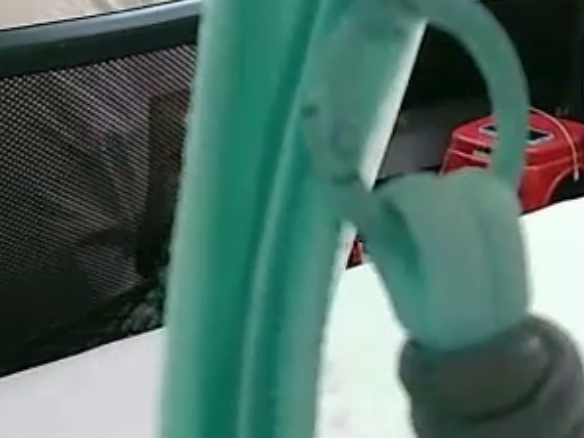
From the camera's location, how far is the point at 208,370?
0.085 metres

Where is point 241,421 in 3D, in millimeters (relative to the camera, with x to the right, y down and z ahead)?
(-5, 20, 85)

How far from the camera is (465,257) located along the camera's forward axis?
0.080m

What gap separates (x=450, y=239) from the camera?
81mm

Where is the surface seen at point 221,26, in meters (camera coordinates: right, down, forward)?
(-0.007, -0.018, 0.085)

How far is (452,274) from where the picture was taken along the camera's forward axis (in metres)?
0.080

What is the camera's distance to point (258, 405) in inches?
3.35

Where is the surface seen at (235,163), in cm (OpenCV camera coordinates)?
(-0.5, -0.5, 8.4)

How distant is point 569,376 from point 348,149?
0.102 ft

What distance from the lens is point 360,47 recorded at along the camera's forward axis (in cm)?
8.4

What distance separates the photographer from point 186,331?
0.284 ft

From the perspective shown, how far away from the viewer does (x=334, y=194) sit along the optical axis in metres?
0.084

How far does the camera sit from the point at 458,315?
0.080 meters
